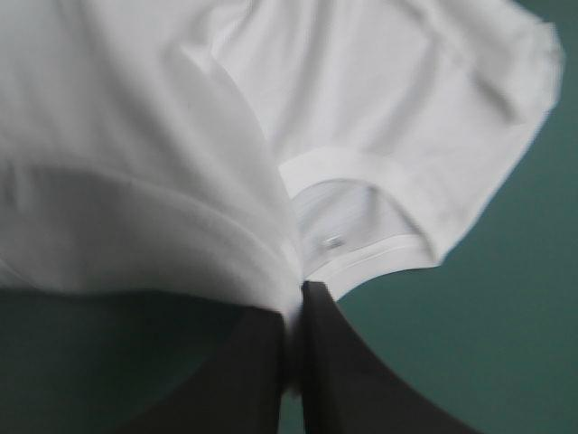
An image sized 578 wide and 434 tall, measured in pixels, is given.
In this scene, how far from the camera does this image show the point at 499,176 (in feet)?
1.28

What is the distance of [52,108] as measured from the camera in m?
0.26

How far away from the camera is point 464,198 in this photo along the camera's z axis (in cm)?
37.1

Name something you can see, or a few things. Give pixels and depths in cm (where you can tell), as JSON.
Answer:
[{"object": "cloth", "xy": [181, 180]}, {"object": "collar", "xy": [361, 244], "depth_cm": 32.1}]

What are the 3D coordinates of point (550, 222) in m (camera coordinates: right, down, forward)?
(0.234, 0.024, 0.401)

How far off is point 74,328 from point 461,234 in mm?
286

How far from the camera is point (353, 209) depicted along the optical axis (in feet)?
1.07

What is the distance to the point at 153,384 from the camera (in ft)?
0.86

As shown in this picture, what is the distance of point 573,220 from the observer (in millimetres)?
412

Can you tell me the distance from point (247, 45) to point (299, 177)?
103mm

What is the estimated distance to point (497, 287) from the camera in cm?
36.5

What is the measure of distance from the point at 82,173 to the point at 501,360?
330 mm

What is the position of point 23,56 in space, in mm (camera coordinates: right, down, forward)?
(-151, -80, 258)

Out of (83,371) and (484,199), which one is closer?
(83,371)

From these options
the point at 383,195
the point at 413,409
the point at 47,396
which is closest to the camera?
the point at 413,409

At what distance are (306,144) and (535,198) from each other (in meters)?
0.22

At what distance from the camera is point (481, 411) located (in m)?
0.33
